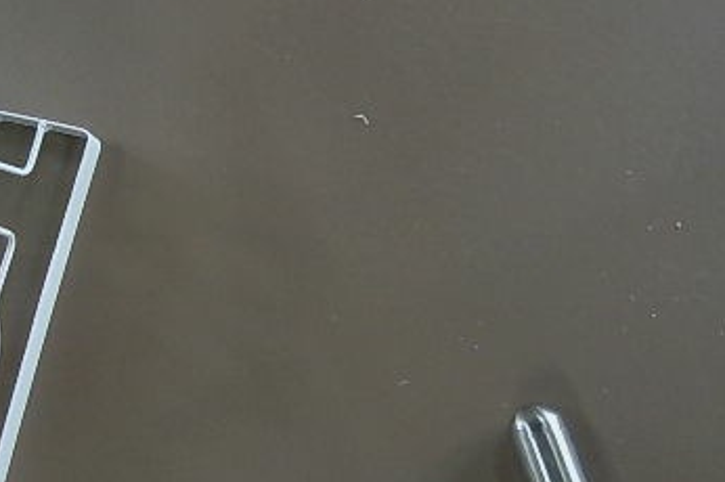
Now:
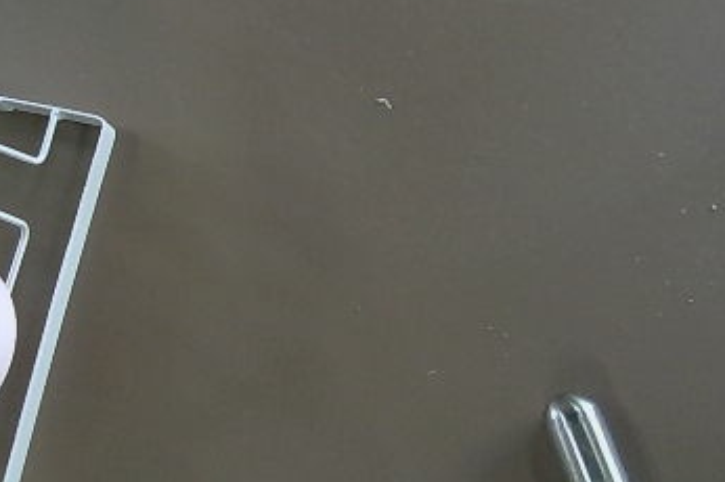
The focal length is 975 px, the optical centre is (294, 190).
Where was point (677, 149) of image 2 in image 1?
[644, 168]
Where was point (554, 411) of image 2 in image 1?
[519, 422]
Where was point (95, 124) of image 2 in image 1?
[81, 137]
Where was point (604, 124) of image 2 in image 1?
[574, 143]
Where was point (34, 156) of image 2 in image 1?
[21, 167]
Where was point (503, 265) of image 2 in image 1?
[474, 278]
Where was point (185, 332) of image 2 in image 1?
[166, 340]
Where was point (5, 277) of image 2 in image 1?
out of view
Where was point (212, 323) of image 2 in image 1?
[192, 332]
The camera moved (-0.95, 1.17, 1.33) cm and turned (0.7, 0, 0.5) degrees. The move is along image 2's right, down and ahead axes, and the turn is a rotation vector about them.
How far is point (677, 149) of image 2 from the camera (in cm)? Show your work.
Match in image 1: (644, 168)
Lens distortion: small
Corrected for the turn = (644, 168) rotated by (-0.7, 0, -0.5) degrees = (644, 177)
Disparity in x = 644 - 677 = -33 px
Pixels from centre = 644 - 294 = 350 px
Depth = (focal length · move right - pixels from centre · move ahead) / disparity = (975 · (-0.95) - 350 · 1.33) / (-33) = (-926.25 - 465.5) / (-33) = -1391.75 / (-33) = 42.2 cm
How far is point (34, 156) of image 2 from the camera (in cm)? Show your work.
Match in image 1: (21, 167)
Lens distortion: small
Corrected for the turn = (21, 167) rotated by (-0.7, 0, -0.5) degrees = (21, 181)
Disparity in y = 181 - 156 = 25 px
Pixels from centre = 181 - 190 = -9 px
Depth = (focal length · move down - pixels from centre · move ahead) / disparity = (975 · 1.17 - (-9) · 1.33) / 25 = (1140.75 - (-11.97)) / 25 = 1152.72 / 25 = 46.1 cm
